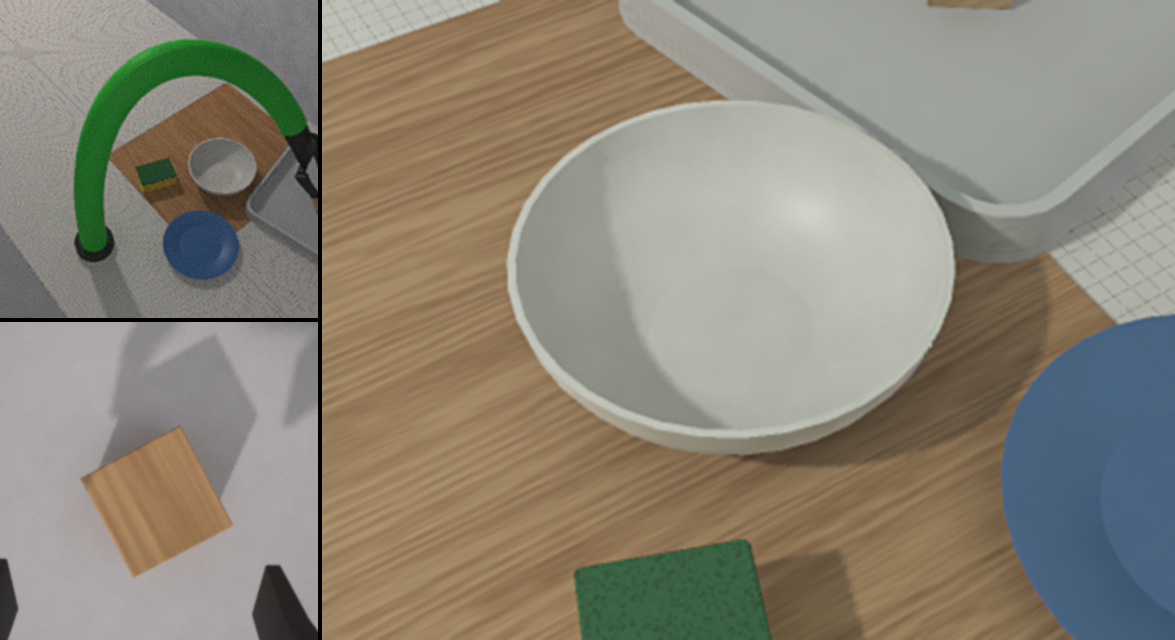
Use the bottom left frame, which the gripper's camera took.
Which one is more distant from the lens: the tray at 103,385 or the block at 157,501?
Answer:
the tray
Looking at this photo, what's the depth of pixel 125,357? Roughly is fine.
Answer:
about 18 centimetres
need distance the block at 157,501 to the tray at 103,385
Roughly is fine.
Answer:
about 7 centimetres
